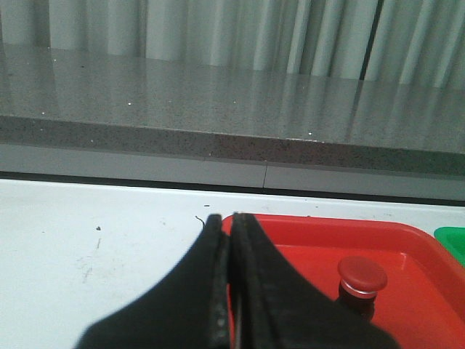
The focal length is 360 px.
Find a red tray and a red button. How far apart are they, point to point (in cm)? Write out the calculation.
Red tray: pixel (420, 307), depth ≈ 36.2 cm
Red button: pixel (364, 275), depth ≈ 28.2 cm
Gap across the image ≈ 10.3 cm
Depth gap = 36.2 - 28.2 = 8.0 cm
Distance = √(gap across the image² + depth gap²) = √(10.3² + 8.0²) = 13.0 cm
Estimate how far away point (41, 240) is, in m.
0.404
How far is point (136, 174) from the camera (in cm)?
54.5
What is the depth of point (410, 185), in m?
0.581
